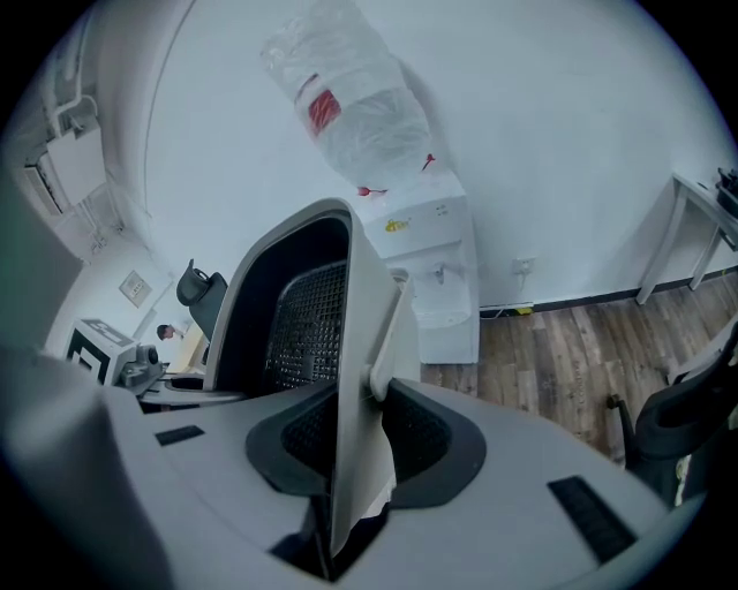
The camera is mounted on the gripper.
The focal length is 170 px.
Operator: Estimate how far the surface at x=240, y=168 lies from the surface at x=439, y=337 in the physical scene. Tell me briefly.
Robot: Straight line: 115.7 centimeters.
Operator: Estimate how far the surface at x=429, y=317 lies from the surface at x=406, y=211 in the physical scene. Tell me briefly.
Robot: Straight line: 38.7 centimeters.
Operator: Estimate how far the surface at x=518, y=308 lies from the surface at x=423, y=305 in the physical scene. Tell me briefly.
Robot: Straight line: 66.8 centimeters.
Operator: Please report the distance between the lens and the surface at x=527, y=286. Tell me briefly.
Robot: Depth: 68.1 centimeters.
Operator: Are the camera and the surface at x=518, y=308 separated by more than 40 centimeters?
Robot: Yes
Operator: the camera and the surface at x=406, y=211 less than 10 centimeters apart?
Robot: No
